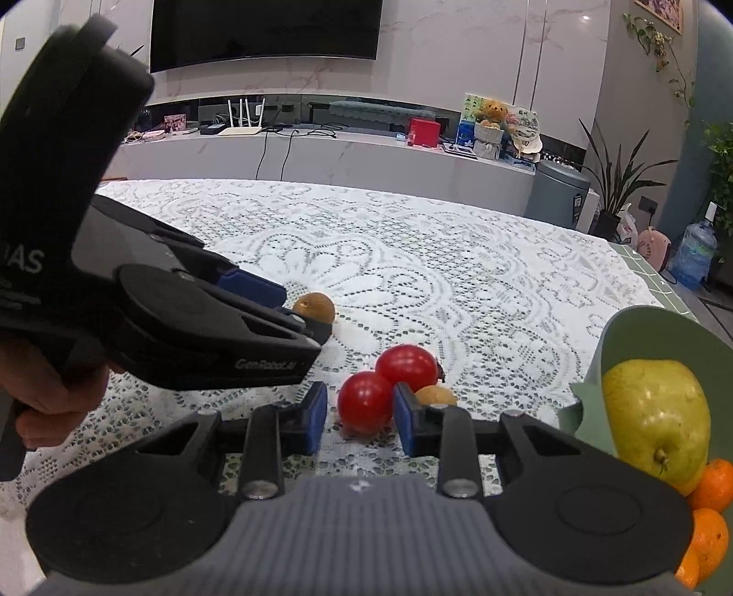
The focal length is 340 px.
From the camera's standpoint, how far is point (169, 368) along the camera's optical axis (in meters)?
0.083

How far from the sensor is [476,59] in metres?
1.260

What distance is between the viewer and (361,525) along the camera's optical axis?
0.145 feet

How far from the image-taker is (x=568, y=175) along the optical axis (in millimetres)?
1112

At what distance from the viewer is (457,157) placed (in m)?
1.344

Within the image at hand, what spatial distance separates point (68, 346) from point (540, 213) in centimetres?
152.4

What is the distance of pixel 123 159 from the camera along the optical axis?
142.0 cm

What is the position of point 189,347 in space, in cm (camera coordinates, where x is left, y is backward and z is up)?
(4.6, -8.4, -1.1)

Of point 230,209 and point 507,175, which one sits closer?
point 230,209

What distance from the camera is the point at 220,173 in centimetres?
145.6

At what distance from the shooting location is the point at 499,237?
39.7 centimetres

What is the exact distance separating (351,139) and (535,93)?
0.985m

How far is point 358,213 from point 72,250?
14.22 inches

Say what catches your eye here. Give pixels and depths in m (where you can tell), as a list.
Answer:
- green bowl (642, 317): 0.144 m
- smaller brown fruit (435, 395): 0.166 m
- pear (655, 413)

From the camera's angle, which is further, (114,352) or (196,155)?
(196,155)

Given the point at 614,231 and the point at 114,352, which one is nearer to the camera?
the point at 114,352

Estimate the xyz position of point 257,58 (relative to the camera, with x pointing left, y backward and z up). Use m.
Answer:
(0.512, -1.320, 1.241)

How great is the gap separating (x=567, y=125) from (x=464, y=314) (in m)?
1.793
